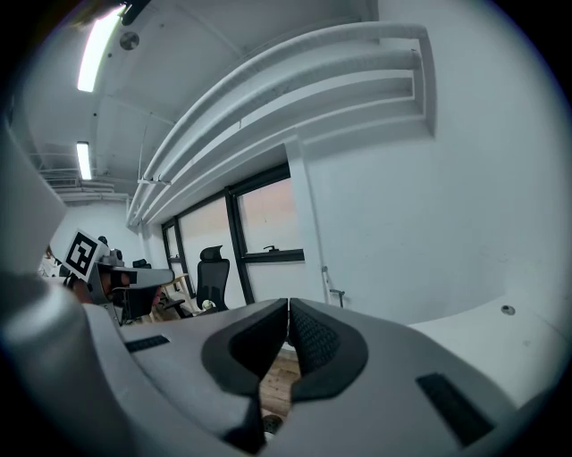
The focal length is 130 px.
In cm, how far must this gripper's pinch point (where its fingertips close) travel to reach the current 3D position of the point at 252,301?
177.1

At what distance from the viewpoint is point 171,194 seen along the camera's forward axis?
5.544 feet

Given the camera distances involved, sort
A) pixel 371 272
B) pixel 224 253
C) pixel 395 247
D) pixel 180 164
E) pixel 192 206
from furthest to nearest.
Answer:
pixel 192 206, pixel 224 253, pixel 180 164, pixel 371 272, pixel 395 247

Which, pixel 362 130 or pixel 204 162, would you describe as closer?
pixel 362 130

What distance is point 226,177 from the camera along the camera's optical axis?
127.4 cm

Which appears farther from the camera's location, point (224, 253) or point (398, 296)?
point (224, 253)

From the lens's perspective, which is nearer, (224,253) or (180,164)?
(180,164)

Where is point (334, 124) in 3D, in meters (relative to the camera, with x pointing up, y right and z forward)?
(0.764, 0.326, 0.790)

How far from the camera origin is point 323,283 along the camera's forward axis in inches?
35.27

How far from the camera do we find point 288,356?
103.0cm

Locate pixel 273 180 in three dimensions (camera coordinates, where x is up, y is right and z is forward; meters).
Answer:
(0.510, -0.151, 1.307)

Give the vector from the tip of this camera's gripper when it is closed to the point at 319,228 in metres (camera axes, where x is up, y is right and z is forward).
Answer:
(0.075, 0.217, 0.807)

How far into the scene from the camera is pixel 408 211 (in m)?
0.66

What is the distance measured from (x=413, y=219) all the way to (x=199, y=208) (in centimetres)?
254.8

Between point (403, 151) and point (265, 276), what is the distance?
168.1cm

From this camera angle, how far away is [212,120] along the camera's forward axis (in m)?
0.77

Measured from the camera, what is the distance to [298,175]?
2.935 feet

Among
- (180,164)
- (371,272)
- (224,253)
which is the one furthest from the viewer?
(224,253)

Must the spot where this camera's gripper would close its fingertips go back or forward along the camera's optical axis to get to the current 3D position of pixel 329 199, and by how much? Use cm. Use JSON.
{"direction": "forward", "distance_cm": 76.3}

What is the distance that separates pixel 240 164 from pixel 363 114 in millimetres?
1051

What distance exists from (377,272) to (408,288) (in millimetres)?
261

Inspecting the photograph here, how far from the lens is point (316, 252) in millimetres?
893

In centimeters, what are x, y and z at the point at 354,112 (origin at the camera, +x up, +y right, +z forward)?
(84.1, 46.3, 72.0)

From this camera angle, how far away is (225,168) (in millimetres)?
1167

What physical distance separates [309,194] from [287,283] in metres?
0.98

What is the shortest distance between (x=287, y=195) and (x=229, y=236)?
0.94 m

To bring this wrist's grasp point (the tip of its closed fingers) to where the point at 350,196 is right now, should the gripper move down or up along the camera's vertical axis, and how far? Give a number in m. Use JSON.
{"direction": "up", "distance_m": 0.275}
